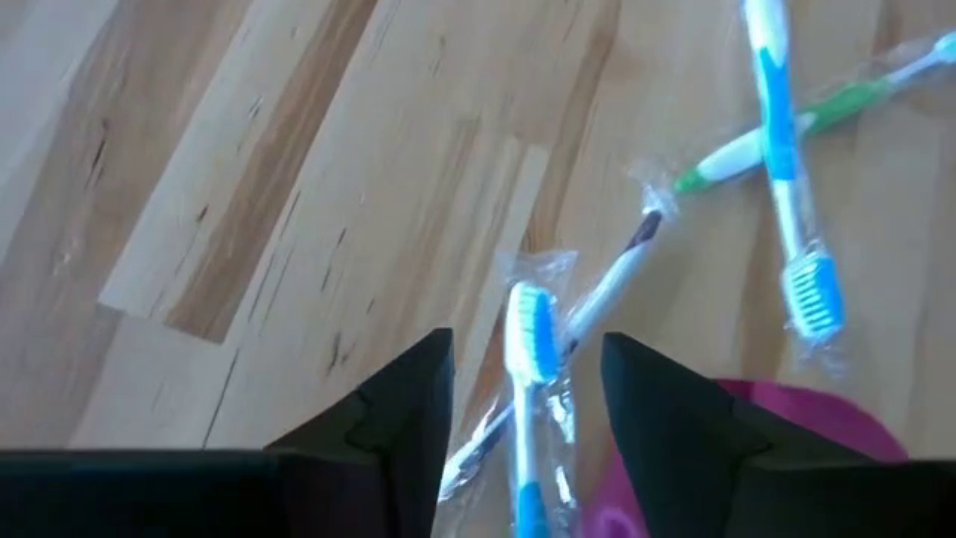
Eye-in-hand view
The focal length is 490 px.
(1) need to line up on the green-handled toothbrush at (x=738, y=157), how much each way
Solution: 10.1 centimetres to the right and 3.1 centimetres up.
